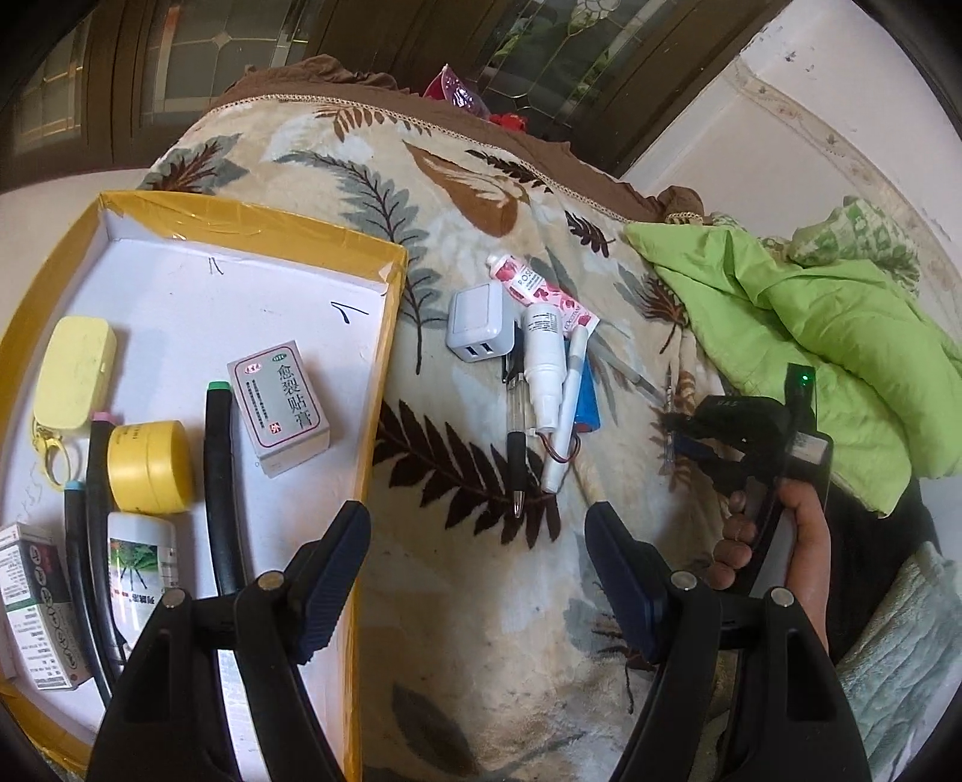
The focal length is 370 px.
Input: Would a 0.1 metres slot accommodate the white charger @ (478, 322) widthwise? (Y/N)
Output: Y
Input: Would a 0.01 metres slot accommodate the white spray bottle @ (545, 360) widthwise? (Y/N)
Output: N
Input: Distance from camera: which is greater, the black pen @ (517, 445) or the medicine box @ (278, 406)? Use a full sentence.
Output: Of the black pen @ (517, 445) and the medicine box @ (278, 406), the camera is farther from the black pen.
Input: Give me the depth of the white spray bottle @ (545, 360). Use a full sentence.
Output: Looking through the camera, the white spray bottle @ (545, 360) is about 0.240 metres away.
Input: between the pink tube @ (529, 286) and the yellow-rimmed white tray @ (384, 336) which is further from camera
Use a full sentence.
Output: In terms of distance to the camera, between the pink tube @ (529, 286) and the yellow-rimmed white tray @ (384, 336) the larger belongs to the pink tube.
Input: How far does the white charger @ (478, 322) lie from the point of view of this shot? Use a full sentence.
Output: From the viewpoint of this photo, the white charger @ (478, 322) is 0.220 metres away.
